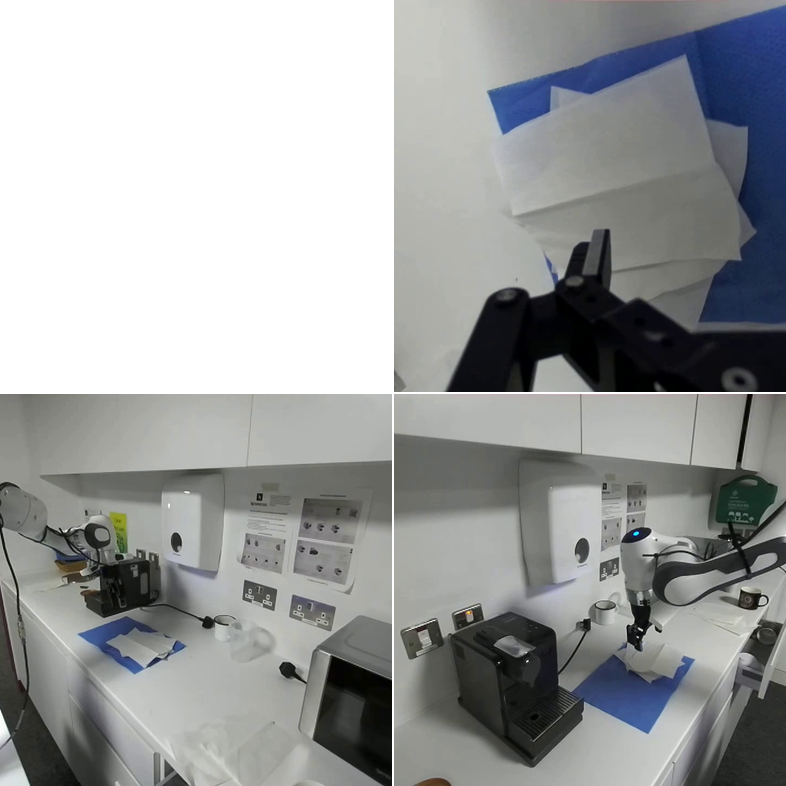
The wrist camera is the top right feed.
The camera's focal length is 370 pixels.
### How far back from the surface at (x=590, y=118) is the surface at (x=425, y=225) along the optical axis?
The surface at (x=425, y=225) sits 173 mm further back.

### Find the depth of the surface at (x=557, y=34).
Roughly 303 mm.

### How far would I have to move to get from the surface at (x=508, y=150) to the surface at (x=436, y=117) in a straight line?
That's roughly 100 mm.

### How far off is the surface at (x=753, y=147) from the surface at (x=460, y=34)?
Approximately 265 mm.

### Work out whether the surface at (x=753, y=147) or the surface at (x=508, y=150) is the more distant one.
The surface at (x=508, y=150), by depth.

